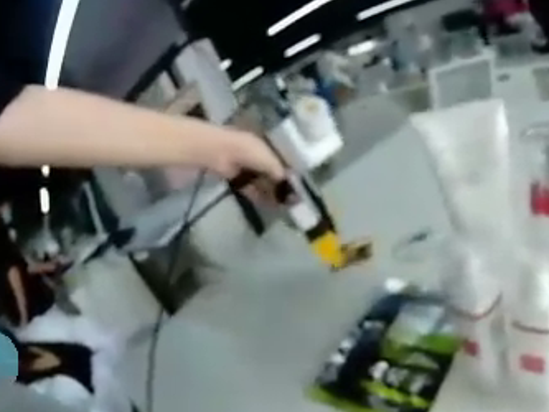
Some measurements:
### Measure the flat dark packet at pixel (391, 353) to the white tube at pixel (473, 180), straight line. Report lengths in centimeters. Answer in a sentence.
The distance separating the flat dark packet at pixel (391, 353) and the white tube at pixel (473, 180) is roughly 16.6 cm.

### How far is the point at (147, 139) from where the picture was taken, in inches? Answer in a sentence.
In this image, the depth of the point at (147, 139) is roughly 15.2 in.

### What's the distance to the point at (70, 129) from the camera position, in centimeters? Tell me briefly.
The depth of the point at (70, 129) is 33.7 cm.

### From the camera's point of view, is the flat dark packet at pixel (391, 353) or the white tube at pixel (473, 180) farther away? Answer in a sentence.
Between the flat dark packet at pixel (391, 353) and the white tube at pixel (473, 180), the one that lies farther from the camera is the flat dark packet.

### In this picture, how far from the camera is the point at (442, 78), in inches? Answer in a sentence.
The estimated depth of the point at (442, 78) from the camera is 61.8 in.

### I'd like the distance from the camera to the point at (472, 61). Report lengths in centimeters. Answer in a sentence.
From the lens, the point at (472, 61) is about 152.1 cm away.

